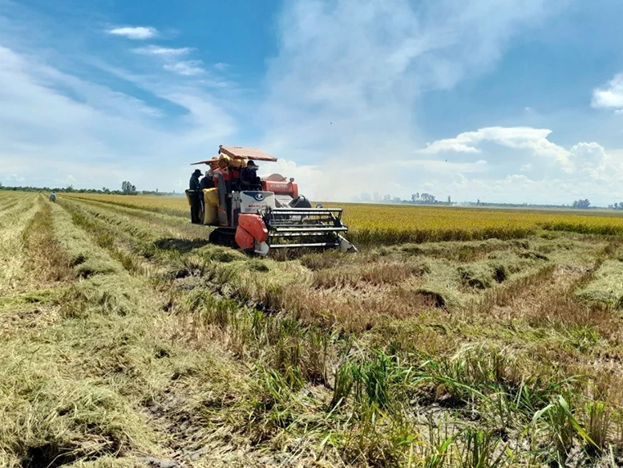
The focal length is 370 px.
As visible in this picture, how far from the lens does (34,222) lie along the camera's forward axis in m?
15.8

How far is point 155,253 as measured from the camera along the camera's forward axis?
9438 mm

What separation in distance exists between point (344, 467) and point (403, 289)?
171 inches

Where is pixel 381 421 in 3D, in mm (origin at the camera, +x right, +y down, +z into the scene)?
(453, 1217, 2400)

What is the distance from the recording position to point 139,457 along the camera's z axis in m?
2.29

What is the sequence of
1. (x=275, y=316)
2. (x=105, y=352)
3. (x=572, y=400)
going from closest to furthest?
(x=572, y=400), (x=105, y=352), (x=275, y=316)

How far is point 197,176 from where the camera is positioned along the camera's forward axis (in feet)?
37.3

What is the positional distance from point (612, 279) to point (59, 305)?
30.5 feet

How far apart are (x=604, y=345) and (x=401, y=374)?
2.78m

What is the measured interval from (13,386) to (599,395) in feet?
14.6

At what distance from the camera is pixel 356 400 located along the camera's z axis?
272 centimetres

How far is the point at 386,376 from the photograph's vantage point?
9.33 feet

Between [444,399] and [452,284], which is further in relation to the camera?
[452,284]

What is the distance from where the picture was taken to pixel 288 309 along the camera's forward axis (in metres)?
5.20

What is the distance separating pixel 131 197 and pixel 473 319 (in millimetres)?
58101

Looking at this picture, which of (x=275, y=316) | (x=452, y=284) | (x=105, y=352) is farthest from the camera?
(x=452, y=284)

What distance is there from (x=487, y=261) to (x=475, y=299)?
336cm

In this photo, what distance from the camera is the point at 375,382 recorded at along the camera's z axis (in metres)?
2.78

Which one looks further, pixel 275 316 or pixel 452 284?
pixel 452 284

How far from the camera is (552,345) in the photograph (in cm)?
401

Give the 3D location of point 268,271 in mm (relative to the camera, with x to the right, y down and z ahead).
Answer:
(-871, 762, 7487)

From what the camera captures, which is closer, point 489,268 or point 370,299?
point 370,299

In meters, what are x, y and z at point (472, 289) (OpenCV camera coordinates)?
(2.99, 1.03, 6.86)
